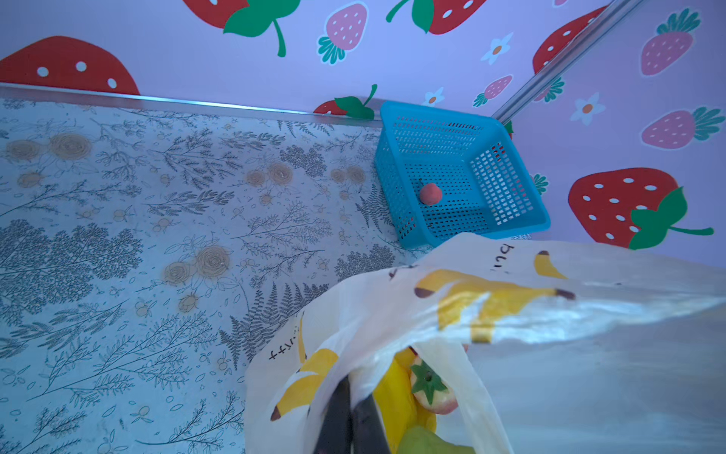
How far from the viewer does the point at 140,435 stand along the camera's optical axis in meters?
0.26

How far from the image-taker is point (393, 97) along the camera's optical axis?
1.865 feet

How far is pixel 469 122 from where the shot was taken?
1.826 ft

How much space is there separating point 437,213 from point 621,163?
41.5 centimetres

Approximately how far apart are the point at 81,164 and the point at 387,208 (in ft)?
1.49

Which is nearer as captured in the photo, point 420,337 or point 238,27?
point 420,337

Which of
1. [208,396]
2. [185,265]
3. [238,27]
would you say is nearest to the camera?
[208,396]

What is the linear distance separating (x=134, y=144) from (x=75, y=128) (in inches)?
2.52

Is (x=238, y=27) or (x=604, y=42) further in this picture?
(x=604, y=42)

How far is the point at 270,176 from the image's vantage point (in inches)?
16.76

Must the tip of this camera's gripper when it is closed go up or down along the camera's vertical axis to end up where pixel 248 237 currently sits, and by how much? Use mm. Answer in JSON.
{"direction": "up", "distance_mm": 52}

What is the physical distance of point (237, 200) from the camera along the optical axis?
38.8 cm

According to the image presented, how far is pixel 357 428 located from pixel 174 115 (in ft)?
1.60

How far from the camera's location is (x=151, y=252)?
0.32 m

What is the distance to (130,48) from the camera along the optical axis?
346mm

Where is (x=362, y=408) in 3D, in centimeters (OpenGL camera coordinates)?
(0.3, -4.6, -7.3)

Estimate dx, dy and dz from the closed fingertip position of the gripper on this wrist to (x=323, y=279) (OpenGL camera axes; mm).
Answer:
(-44, -9, -304)

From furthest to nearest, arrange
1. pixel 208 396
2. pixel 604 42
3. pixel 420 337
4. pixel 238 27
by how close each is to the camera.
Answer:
pixel 604 42, pixel 238 27, pixel 208 396, pixel 420 337

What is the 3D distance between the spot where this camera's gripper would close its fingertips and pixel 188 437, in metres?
0.29

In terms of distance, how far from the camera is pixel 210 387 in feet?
0.97

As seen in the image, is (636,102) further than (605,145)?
No

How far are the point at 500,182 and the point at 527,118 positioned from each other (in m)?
0.26

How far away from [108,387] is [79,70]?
390 millimetres

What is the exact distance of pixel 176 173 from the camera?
0.37 m

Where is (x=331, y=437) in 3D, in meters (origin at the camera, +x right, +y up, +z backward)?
(-0.005, -0.047, -0.064)

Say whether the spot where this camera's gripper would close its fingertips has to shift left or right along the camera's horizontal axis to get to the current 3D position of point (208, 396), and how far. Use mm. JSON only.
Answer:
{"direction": "left", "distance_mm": 165}

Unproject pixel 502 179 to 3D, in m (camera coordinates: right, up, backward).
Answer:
(0.352, 0.128, -0.593)
